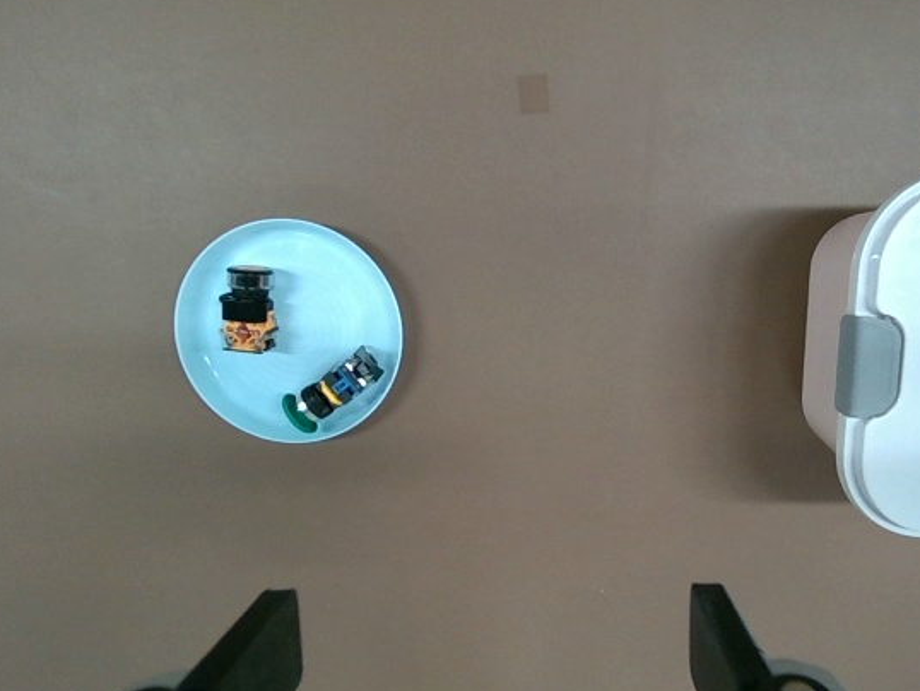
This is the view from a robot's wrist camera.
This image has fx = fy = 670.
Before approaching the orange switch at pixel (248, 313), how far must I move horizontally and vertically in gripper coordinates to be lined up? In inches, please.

Aligning the claw with the orange switch at pixel (248, 313) in gripper coordinates takes 8.7 inches left and 2.4 inches up.

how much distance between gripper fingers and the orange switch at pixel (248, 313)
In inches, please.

The Euclidean distance from the gripper fingertips to the orange switch at pixel (248, 313) is 16.9 inches.

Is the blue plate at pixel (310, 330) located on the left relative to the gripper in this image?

Yes.

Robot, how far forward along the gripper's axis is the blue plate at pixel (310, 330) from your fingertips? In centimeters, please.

The gripper's remaining advance to be level with the blue plate at pixel (310, 330) is 39.1 centimeters.

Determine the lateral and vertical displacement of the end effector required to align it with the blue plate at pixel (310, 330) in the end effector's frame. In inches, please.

To center the blue plate at pixel (310, 330) on the tool axis, the gripper moves 7.2 inches left and 1.8 inches up.

